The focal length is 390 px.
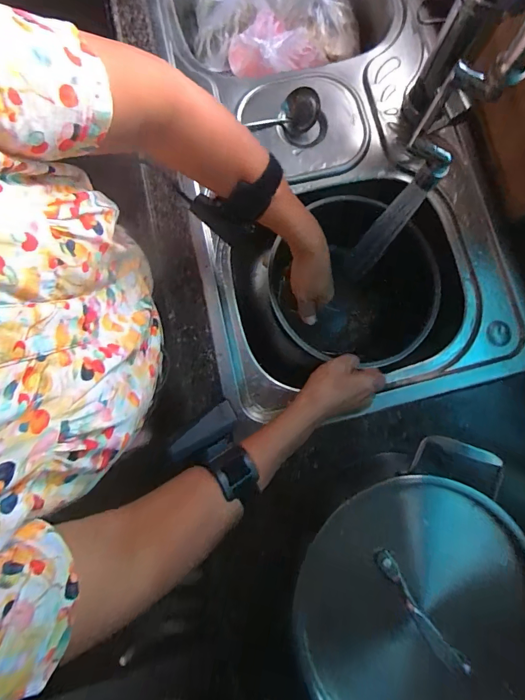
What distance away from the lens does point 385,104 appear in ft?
1.629

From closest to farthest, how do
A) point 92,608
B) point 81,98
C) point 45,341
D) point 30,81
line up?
point 30,81
point 81,98
point 45,341
point 92,608

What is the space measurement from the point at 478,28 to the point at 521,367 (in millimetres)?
410

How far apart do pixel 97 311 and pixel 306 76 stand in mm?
465

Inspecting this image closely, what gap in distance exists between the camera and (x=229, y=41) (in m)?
0.600

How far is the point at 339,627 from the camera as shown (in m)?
0.424

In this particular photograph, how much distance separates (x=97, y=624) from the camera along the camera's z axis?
320 millimetres

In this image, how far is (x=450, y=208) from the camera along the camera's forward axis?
496 mm

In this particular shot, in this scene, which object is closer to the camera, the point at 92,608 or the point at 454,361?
the point at 92,608

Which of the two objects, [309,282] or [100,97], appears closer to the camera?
[100,97]

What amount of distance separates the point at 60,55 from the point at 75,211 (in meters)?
0.101

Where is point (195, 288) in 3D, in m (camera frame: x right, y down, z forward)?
(-0.085, -0.090, 0.515)

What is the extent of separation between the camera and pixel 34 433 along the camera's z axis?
26.6 centimetres

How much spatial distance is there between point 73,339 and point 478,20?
482mm

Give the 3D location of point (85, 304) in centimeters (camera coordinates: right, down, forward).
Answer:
(-13.6, -4.2, 31.7)

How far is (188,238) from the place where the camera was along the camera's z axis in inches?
20.23

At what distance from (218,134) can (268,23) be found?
0.492 m

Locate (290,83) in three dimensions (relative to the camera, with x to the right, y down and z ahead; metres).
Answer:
(0.041, -0.404, 0.506)

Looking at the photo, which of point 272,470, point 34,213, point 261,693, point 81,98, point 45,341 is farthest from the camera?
point 261,693

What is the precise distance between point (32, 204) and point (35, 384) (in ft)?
0.369

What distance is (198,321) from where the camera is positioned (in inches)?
20.21

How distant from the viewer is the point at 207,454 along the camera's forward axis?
412 millimetres

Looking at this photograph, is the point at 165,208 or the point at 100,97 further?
the point at 165,208
